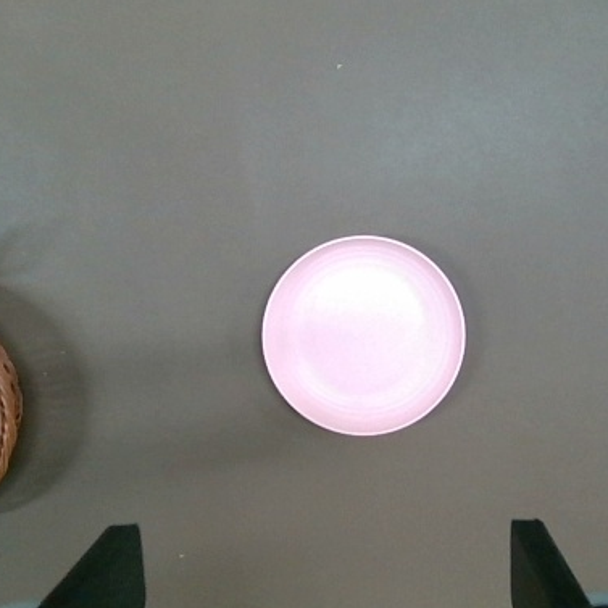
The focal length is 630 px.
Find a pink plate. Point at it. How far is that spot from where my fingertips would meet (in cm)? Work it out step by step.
Where the fingertips would meet: pixel (327, 533), depth ≈ 16.4 cm
Pink plate: pixel (362, 318), depth ≈ 61.9 cm
Forward = object depth - fingertip depth = 61.9 - 16.4 = 45.5 cm
Right of the fingertips ≈ 0.5 cm
Down from the fingertips ≈ -4.7 cm
Distance = √(forward² + right² + down²) = √(45.5² + 0.5² + (-4.7)²) = 45.7 cm
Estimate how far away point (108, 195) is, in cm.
60.8
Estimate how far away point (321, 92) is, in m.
0.599
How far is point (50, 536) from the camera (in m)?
0.650
